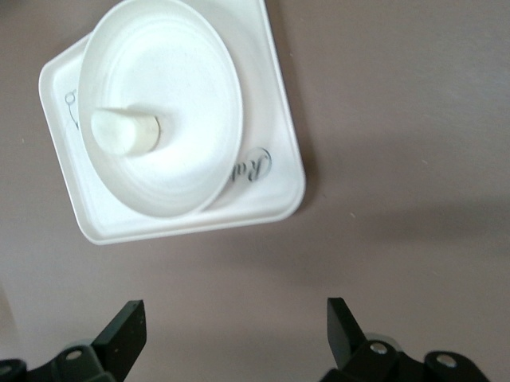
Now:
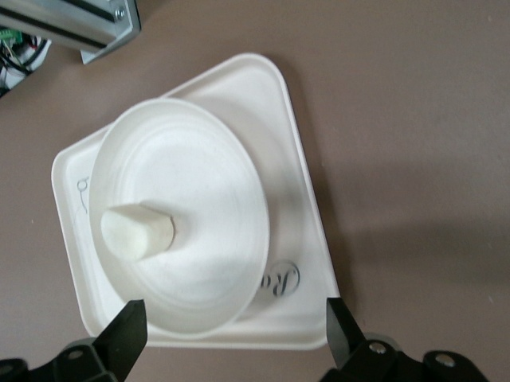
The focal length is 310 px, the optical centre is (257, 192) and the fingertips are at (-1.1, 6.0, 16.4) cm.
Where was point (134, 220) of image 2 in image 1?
[122, 115]
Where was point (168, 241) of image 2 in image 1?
[154, 139]
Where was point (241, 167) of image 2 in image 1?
[219, 62]
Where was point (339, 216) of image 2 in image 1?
[305, 104]
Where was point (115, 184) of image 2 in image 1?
[102, 90]
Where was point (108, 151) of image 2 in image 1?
[94, 56]
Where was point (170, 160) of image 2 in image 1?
[153, 62]
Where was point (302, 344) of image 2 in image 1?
[273, 217]
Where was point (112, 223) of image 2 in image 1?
[102, 119]
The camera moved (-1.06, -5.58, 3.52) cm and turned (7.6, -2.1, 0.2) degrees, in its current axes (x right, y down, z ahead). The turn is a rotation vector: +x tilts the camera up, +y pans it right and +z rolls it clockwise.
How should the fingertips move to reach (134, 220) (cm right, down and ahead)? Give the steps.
Match in image 1: (122, 115)
Lens distortion: small
With the camera's turn undone = (122, 115) rotated by (-7.6, 2.1, -0.2) degrees = (138, 159)
Disparity in y = 159 - 220 = -61 px
Pixels from centre = 159 - 192 = -33 px
Depth = (focal length * move down - pixels from centre * move ahead) / disparity = (310 * (-5.58) - (-33) * 3.52) / (-61) = (-1729.8 - (-116.16)) / (-61) = -1613.64 / (-61) = 26.5 cm
Right of the camera = (x - centre x) * depth / focal length = (134 - 257) * 26.5 / 310 = -10.5 cm
Down from the camera = (y - centre y) * depth / focal length = (220 - 192) * 26.5 / 310 = 2.4 cm
Offset = (right, down, depth) - fingertips = (-10.5, 2.4, 26.5) - (-1.1, 6.0, 16.4) = (-9.4, -3.6, 10.1) cm
Would closing now pinch that exact spot? no
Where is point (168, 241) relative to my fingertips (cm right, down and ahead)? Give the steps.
Match in image 1: (154, 139)
Lens distortion: small
With the camera's turn undone = (154, 139) rotated by (-7.6, 2.1, -0.2) degrees = (168, 181)
Disparity in y = 181 - 241 = -60 px
Pixels from centre = 181 - 192 = -11 px
Depth = (focal length * move down - pixels from centre * move ahead) / disparity = (310 * (-5.58) - (-11) * 3.52) / (-60) = (-1729.8 - (-38.72)) / (-60) = -1691.08 / (-60) = 28.2 cm
Right of the camera = (x - centre x) * depth / focal length = (168 - 257) * 28.2 / 310 = -8.1 cm
Down from the camera = (y - centre y) * depth / focal length = (241 - 192) * 28.2 / 310 = 4.5 cm
Offset = (right, down, depth) - fingertips = (-8.1, 4.5, 28.2) - (-1.1, 6.0, 16.4) = (-7.0, -1.5, 11.8) cm
Would closing now pinch that exact spot? no
